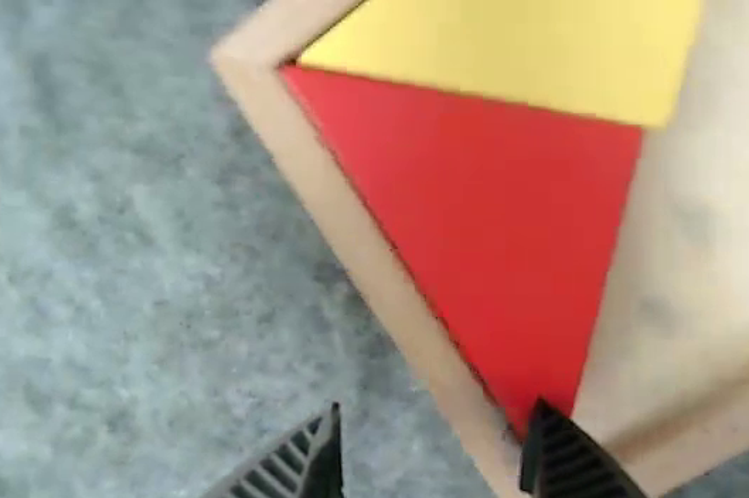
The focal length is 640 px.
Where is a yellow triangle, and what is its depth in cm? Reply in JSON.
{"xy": [586, 57], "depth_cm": 10.8}
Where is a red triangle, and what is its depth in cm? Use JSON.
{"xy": [497, 198], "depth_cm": 11.7}
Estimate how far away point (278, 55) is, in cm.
11.8
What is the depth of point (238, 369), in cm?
14.5
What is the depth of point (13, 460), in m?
0.157
